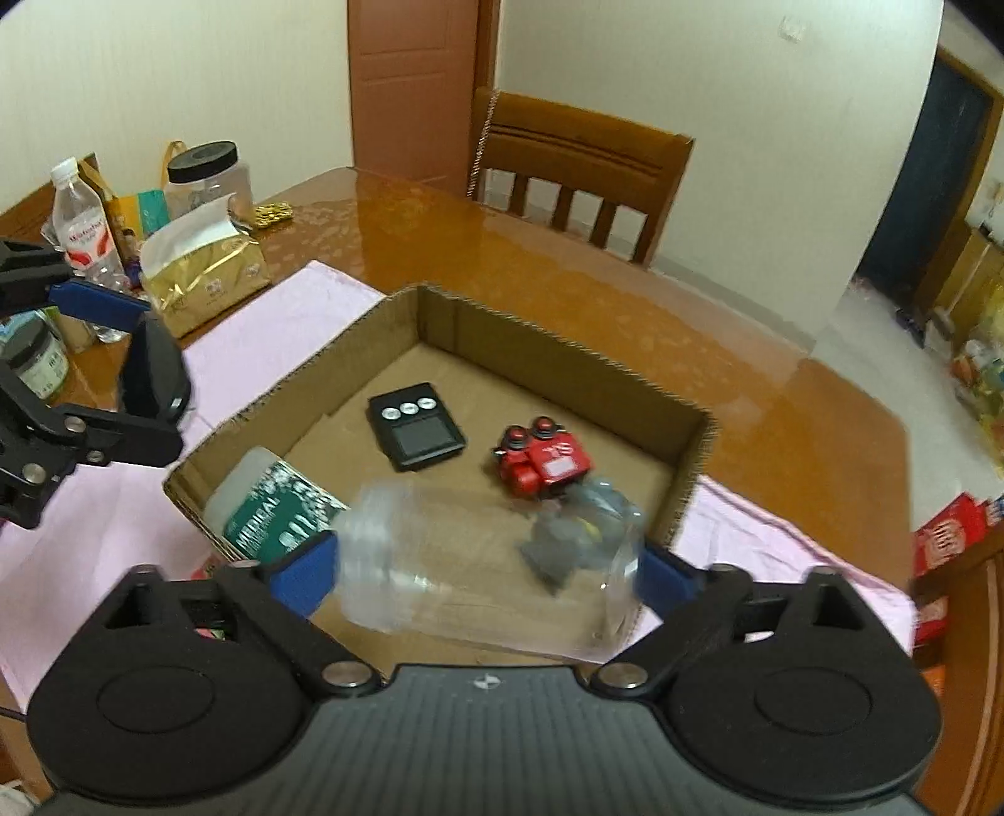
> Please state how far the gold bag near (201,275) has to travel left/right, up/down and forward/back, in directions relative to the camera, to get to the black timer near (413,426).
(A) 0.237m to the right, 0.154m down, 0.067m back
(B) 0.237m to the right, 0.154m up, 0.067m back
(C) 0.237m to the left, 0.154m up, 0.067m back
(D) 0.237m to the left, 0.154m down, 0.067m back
A
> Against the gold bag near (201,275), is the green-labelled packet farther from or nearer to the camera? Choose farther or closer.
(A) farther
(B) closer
B
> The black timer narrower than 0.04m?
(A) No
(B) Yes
A
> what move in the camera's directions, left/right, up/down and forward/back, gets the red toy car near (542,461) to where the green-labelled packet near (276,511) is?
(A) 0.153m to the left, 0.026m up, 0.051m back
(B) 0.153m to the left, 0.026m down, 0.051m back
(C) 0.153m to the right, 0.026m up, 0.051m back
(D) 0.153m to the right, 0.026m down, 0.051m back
B
